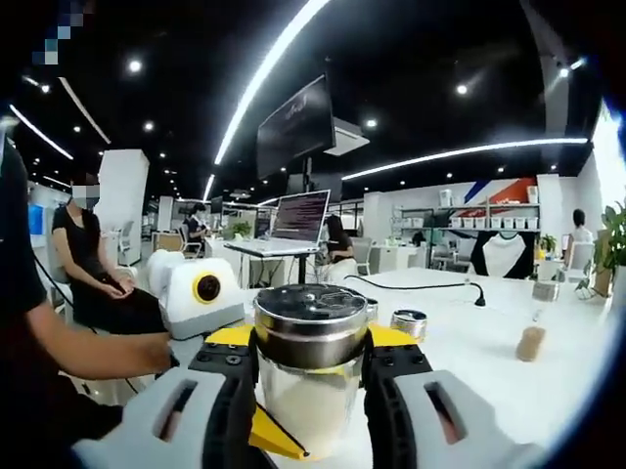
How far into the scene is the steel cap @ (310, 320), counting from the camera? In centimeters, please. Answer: 7.9cm from the camera.
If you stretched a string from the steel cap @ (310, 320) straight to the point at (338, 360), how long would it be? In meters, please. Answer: Just about 0.026m.
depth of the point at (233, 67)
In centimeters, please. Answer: The depth is 186.3cm.
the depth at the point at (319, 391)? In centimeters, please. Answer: Estimated at 8.0cm.
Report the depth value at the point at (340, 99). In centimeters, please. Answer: 258.9cm or so.
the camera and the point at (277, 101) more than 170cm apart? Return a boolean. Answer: true
